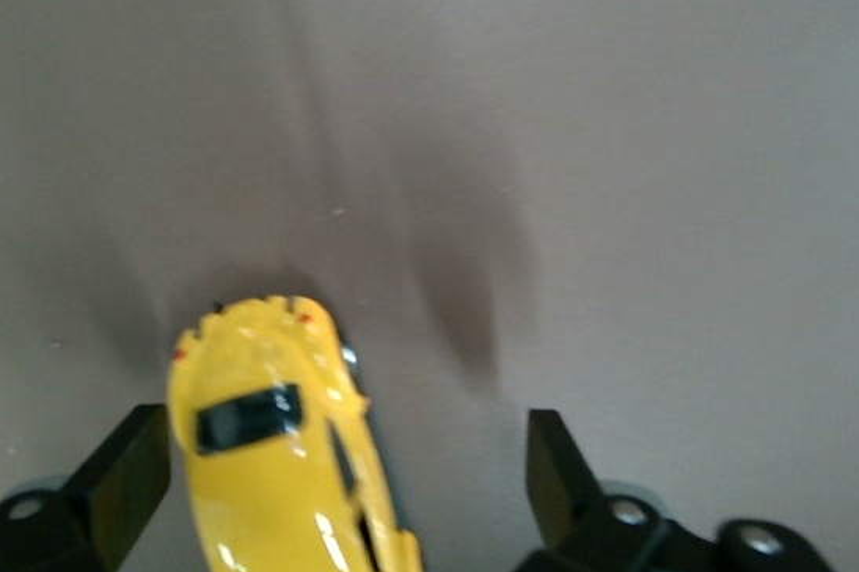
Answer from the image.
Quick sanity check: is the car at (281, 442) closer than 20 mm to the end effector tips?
no
